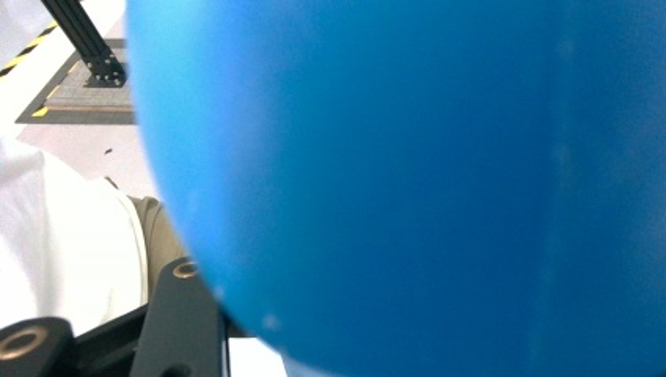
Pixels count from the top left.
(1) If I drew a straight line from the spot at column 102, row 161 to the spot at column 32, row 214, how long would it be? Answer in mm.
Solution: 1106 mm
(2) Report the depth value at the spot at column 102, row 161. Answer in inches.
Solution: 49.4 in
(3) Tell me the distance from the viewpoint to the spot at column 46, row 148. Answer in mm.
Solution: 1299 mm
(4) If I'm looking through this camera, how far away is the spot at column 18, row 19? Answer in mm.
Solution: 1911 mm
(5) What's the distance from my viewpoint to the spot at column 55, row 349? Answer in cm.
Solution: 6.2 cm
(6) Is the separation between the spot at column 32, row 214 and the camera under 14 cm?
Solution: no
